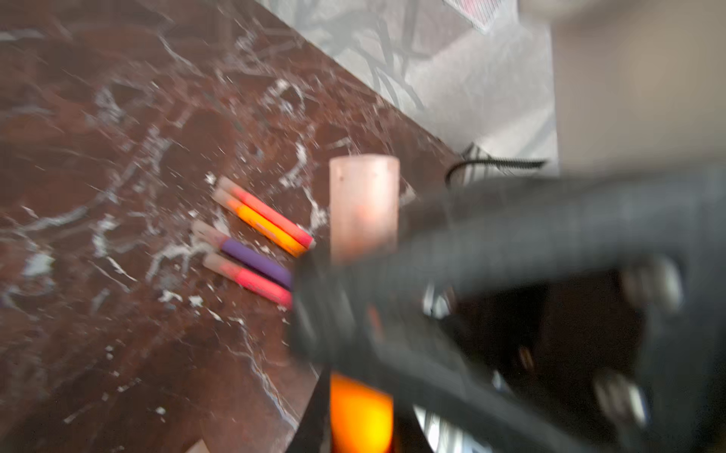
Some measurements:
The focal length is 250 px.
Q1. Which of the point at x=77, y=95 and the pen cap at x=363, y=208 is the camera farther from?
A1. The point at x=77, y=95

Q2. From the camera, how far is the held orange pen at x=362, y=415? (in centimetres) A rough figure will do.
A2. Approximately 6 cm

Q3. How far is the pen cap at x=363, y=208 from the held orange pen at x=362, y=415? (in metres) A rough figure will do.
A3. Approximately 0.05 m

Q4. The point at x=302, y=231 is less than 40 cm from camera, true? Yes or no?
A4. Yes

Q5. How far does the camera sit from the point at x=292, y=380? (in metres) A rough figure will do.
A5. Approximately 0.25 m

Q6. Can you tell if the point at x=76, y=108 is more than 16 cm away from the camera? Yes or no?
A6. Yes

